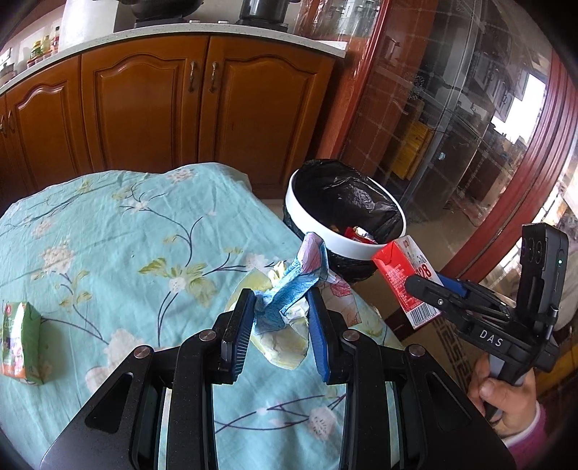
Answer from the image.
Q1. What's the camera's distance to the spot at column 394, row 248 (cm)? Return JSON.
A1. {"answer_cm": 18.0}

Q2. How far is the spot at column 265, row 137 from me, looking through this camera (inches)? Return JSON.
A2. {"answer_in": 31.6}

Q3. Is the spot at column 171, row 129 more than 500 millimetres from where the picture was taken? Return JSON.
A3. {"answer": true}

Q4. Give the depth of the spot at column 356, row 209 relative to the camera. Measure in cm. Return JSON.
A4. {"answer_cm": 41.5}

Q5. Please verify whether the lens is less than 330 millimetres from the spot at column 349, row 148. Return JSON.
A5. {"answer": false}

